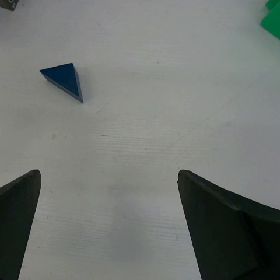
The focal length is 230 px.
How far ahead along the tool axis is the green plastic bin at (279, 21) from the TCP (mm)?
Close to 195 millimetres.
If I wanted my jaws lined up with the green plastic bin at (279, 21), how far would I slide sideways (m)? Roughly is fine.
Looks like 0.19 metres to the right.
